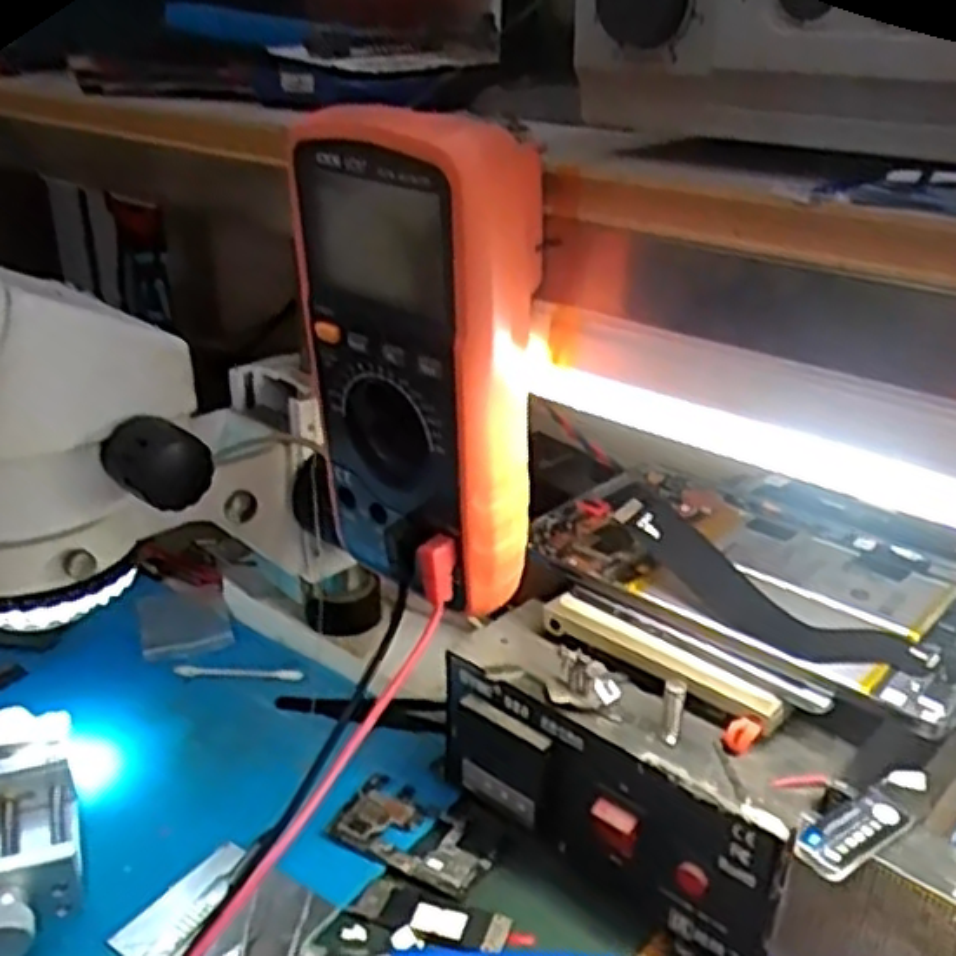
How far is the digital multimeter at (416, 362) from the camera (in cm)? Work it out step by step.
Edges: (458, 114), (458, 610)
Real size: about 18.1 cm
Size in pixels = 610 - 114 = 496 px
Focal length: about 1020 px
Depth = focal length * real size / size in pixels = 1020 * 18.1 / 496 = 37.2 cm
